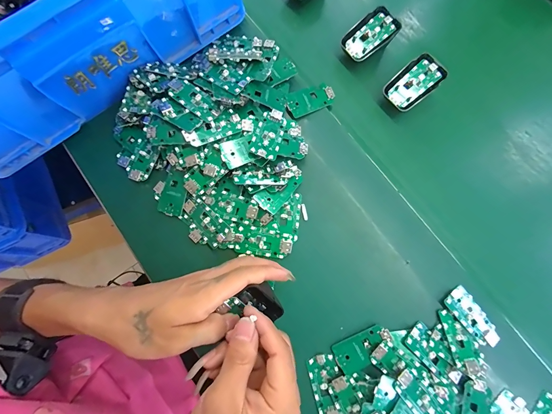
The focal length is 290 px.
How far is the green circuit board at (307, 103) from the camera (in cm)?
36.7
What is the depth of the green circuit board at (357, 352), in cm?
31.0
